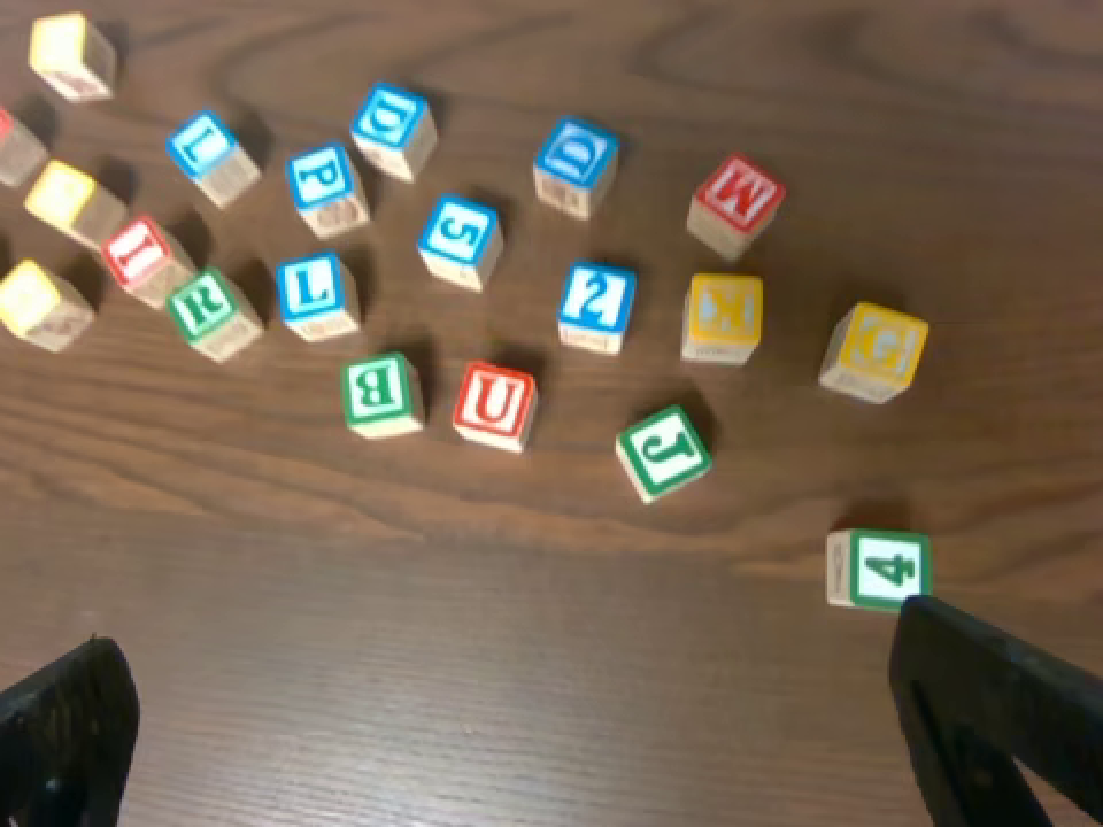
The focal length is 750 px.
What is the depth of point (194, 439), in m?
0.377
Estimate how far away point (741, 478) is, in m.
0.337
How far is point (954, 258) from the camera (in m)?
0.347
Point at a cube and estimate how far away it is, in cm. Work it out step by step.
Position in the image: (876, 345)
Endpoints: (858, 398), (888, 311)
Size in the image = √((888 - 858)² + (398 - 311)²) = 92 px
Real size ≈ 4.0 cm
Distance from the camera = focal length × real size / size in the image = 750 × 4.0 / 92 = 32.6 cm
